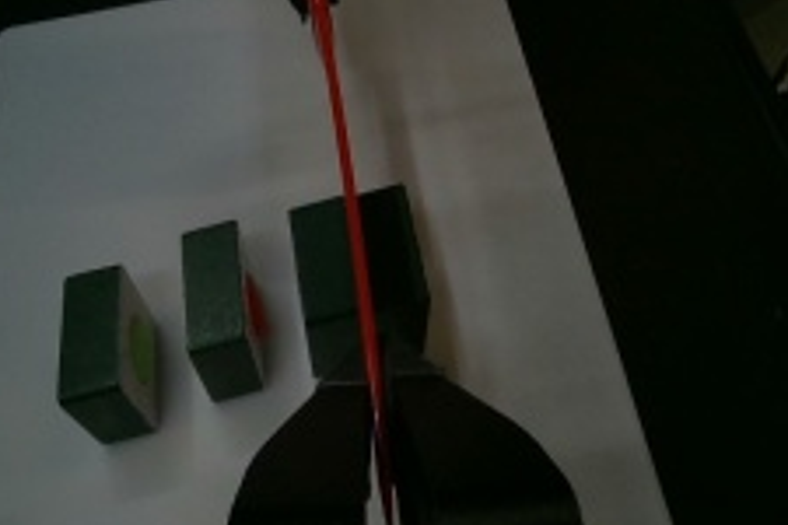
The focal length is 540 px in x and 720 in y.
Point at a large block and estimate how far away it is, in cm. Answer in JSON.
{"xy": [110, 337], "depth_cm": 16.1}
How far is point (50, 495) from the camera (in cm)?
17.6
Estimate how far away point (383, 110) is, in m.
0.23
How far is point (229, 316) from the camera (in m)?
0.16
